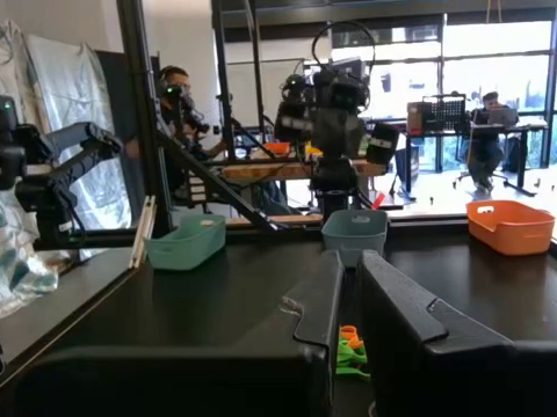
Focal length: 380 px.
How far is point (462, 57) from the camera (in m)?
3.72
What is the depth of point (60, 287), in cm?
269.1
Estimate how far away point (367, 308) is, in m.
0.09
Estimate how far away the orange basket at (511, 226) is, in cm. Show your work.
Actual size ~ 13.5 cm
Edge pixels: (468, 227), (552, 227)
Size in the image = 552 - 468 = 84 px
Distance = focal length * actual size / size in the image = 380 * 13.5 / 84 = 61.1 cm
